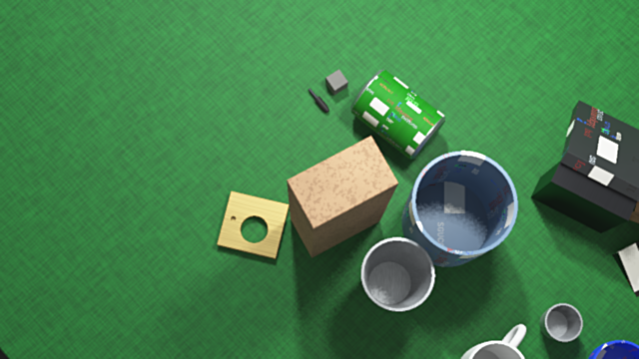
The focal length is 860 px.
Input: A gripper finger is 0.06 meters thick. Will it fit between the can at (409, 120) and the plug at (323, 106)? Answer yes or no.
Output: No.
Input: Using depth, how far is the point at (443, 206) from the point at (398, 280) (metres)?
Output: 0.12
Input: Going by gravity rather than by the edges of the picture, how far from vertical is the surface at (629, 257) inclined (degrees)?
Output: 68
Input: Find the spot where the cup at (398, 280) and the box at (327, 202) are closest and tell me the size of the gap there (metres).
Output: 0.03
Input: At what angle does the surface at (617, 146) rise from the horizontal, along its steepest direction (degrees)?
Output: 43
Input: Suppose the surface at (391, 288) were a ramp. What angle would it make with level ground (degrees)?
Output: 0
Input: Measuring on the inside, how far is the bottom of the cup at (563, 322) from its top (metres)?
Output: 0.04
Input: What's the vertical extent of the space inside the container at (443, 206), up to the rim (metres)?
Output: 0.14
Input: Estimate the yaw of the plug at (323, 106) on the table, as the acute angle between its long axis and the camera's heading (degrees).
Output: 43
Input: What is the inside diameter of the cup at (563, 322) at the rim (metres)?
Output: 0.04
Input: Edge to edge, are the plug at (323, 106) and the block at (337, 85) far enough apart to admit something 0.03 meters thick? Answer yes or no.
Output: No.
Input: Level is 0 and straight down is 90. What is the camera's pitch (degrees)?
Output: 77
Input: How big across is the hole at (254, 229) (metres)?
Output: 0.04
